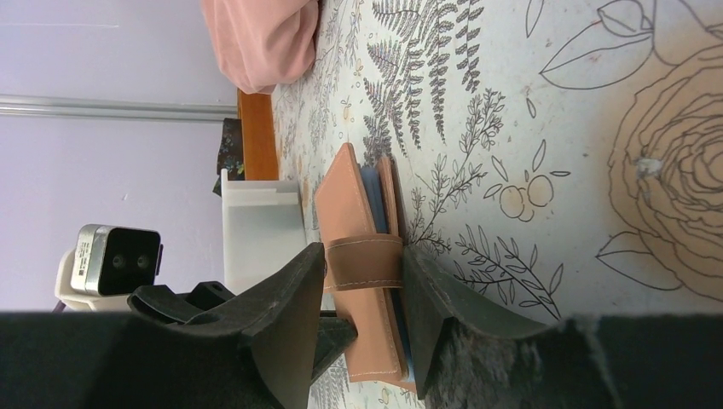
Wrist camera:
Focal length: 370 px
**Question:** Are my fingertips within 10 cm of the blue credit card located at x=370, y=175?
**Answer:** Yep.

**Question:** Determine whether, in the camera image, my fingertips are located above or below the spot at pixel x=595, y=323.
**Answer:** Above.

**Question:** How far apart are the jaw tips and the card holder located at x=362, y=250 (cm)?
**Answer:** 0.6

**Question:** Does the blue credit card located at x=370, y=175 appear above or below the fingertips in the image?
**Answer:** Above.

